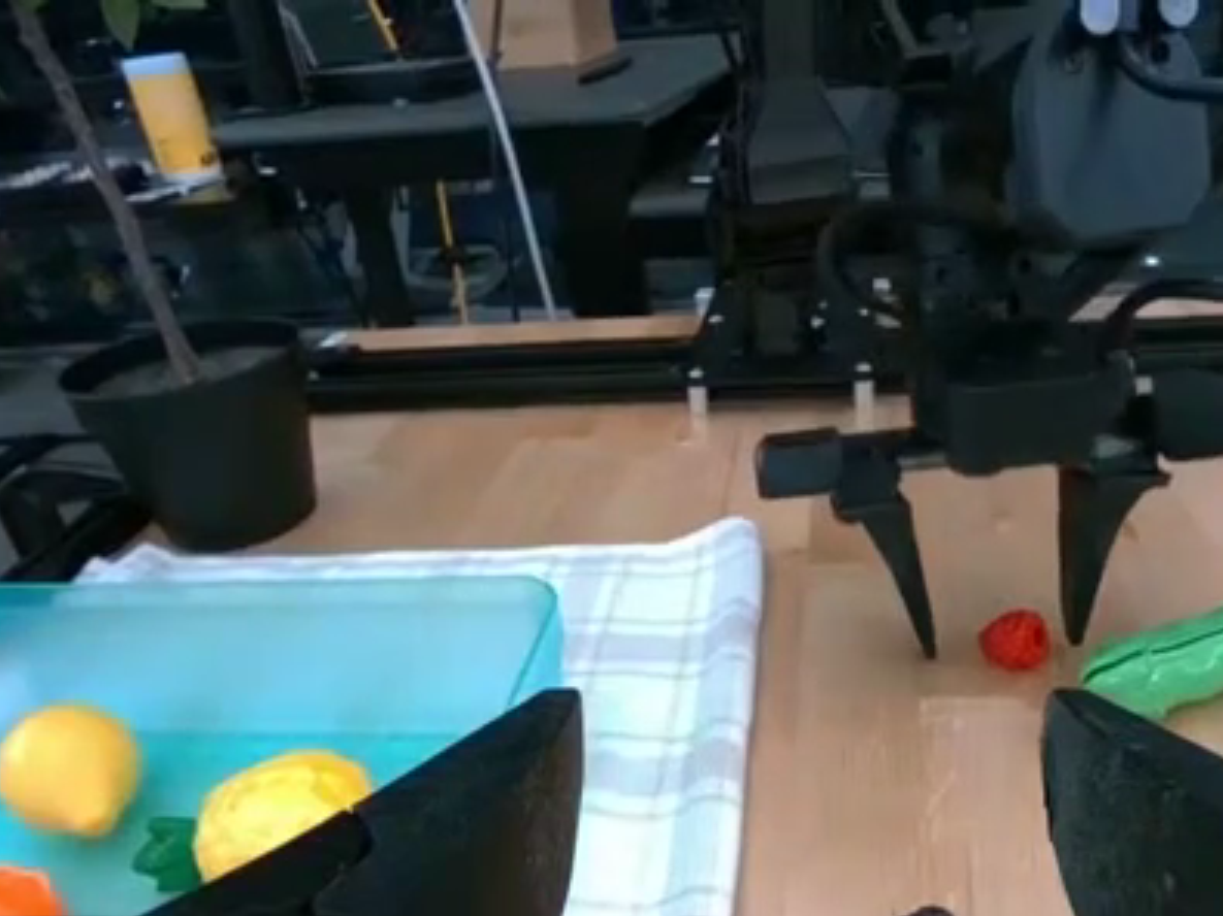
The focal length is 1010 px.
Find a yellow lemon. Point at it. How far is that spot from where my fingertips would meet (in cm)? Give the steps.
Where the fingertips would meet: at (820, 743), depth: about 11.0 cm
Yellow lemon: at (69, 756), depth: about 33.8 cm
Ahead = object depth - fingertip depth = 33.8 - 11.0 = 22.8 cm
Right of the fingertips: about -23.4 cm
Down from the fingertips: about 4.5 cm
Total distance = sqrt(ahead^2 + right^2 + down^2) = sqrt(22.8^2 + (-23.4)^2 + 4.5^2) = 33.0 cm
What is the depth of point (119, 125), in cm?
204.0
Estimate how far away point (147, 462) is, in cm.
50.5
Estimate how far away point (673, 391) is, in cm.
66.6
